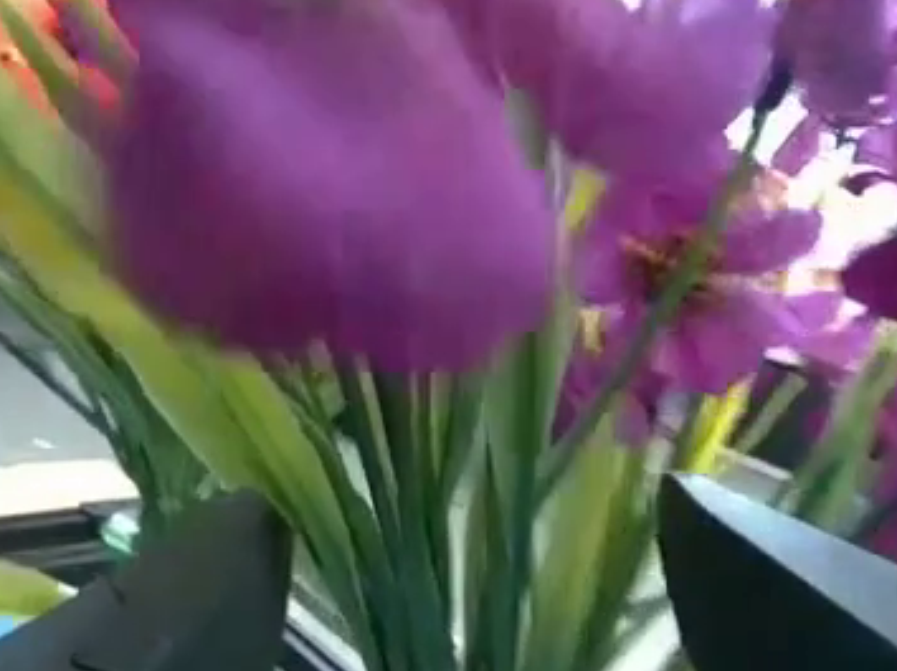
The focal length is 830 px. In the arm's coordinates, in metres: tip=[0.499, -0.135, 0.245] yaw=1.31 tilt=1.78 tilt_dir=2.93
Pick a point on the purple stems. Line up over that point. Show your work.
Purple stems: pixel (475, 558)
Going straight down, the gripper lands at: (498, 516)
Offset right in the image ≈ -0.002 m
Offset up in the image ≈ -0.003 m
Image right, in the arm's axes = (cos(yaw), sin(yaw)) = (cos(1.31), sin(1.31)) = (0.258, 0.966)
Image up, in the arm's axes = (-sin(yaw), cos(yaw)) = (-0.966, 0.258)
Move = offset right * image right + offset up * image up = -0.002 * (0.258, 0.966) + (-0.003) * (-0.966, 0.258) = (0.002, -0.003) m
Target = tip + move = (0.499, -0.135) + (0.002, -0.003) = (0.501, -0.138) m
Distance to move = sqrt(0.002^2 + (-0.003)^2) = 0.004 m
Lined up to begin with (within 0.02 m)? 0.004 < 0.02, so yes
